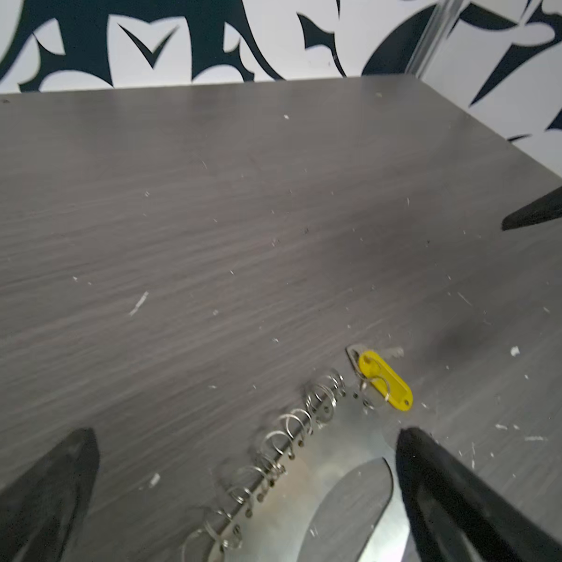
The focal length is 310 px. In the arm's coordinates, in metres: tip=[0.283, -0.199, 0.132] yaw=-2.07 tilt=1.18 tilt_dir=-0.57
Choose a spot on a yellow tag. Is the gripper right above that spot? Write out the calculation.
Yellow tag: at (377, 371)
Going straight down, the gripper lands at: (207, 503)
Error right in the picture ≈ 0.130 m
Error up in the picture ≈ 0.081 m
Picture right, in the arm's axes = (cos(yaw), sin(yaw)) = (cos(-2.07), sin(-2.07)) = (-0.479, -0.878)
Picture up, in the arm's axes = (-sin(yaw), cos(yaw)) = (0.878, -0.479)
Move = error right × picture right + error up × picture up = 0.130 × (-0.479, -0.878) + 0.081 × (0.878, -0.479) = (0.009, -0.153) m
New position = tip + move = (0.283, -0.199) + (0.009, -0.153) = (0.292, -0.352) m
Distance to move = √(0.009² + (-0.153)²) = 0.153 m
Lined up (within 0.02 m)? 0.153 ≥ 0.02, so no
